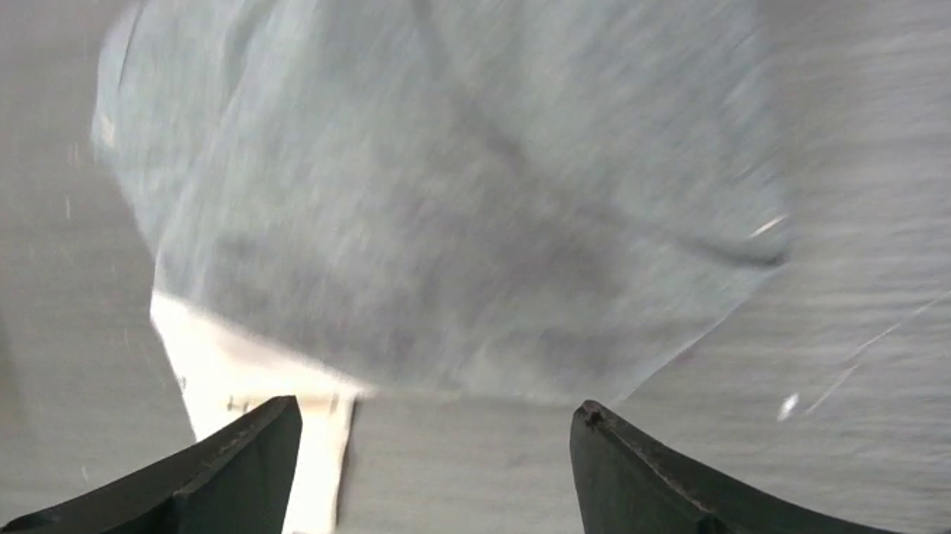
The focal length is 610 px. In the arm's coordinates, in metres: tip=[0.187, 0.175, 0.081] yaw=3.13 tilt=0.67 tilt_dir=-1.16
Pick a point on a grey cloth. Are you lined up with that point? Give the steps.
Grey cloth: pixel (452, 186)
Where the gripper would land if lowered vertically: (496, 340)
Offset right in the picture: about -0.017 m
Offset up in the picture: about 0.054 m
Picture right, in the arm's axes = (cos(yaw), sin(yaw)) = (cos(3.13), sin(3.13)) = (-1.000, 0.012)
Picture up, in the arm's axes = (-sin(yaw), cos(yaw)) = (-0.012, -1.000)
Move = offset right * picture right + offset up * picture up = -0.017 * (-1.000, 0.012) + 0.054 * (-0.012, -1.000) = (0.016, -0.054) m
New position = tip + move = (0.187, 0.175) + (0.016, -0.054) = (0.203, 0.121) m
Length of the move = sqrt(0.016^2 + (-0.054)^2) = 0.056 m
Lined up (within 0.02 m)? 0.056 >= 0.02, so no
